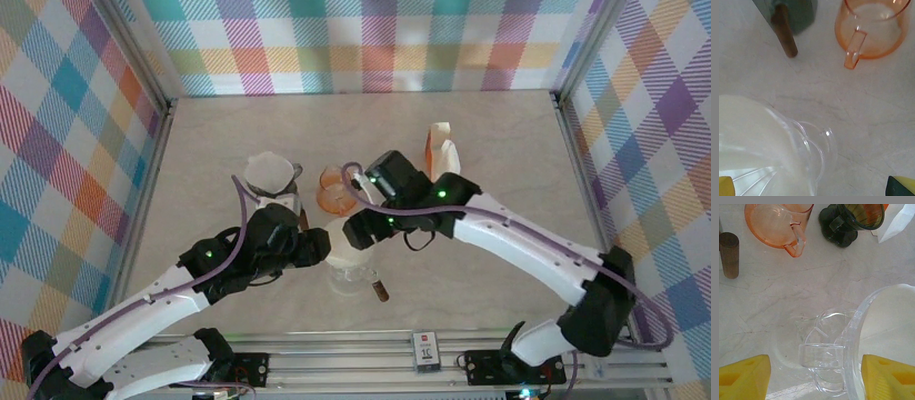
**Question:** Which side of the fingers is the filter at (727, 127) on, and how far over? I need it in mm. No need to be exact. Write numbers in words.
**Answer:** Left one hundred millimetres.

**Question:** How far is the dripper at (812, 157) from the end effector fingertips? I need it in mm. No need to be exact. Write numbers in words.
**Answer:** Two hundred millimetres.

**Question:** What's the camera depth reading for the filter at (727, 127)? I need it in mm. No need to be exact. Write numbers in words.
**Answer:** Two hundred thirty-five millimetres.

